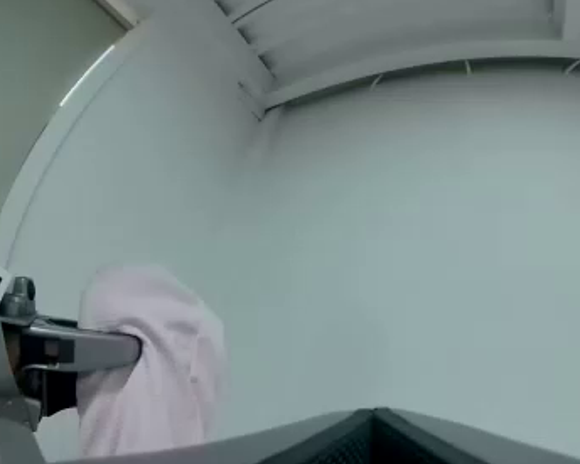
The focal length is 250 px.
> How much distance separates the camera from the point at (442, 189), in cm? Round it. Digits only.
93
> Which object has the greater depth, the point at (312, 260) or the point at (356, 284)?
point at (312, 260)
> What's the camera depth reading for the point at (265, 64), in cm? Round it. Digits only.
186
> How much distance separates the camera from the point at (499, 100), in cm? Round it. Digits only.
97
> Compute the depth of the point at (504, 156) in camera coordinates. In cm, please. Round it. Digits only.
83
> Tell me the distance from the viewpoint to the point at (187, 339). In cm, please. Round it. Digits only.
28
> Distance between the point at (356, 284) and the point at (312, 260) please
In cm, please. Round it. Digits only.
26
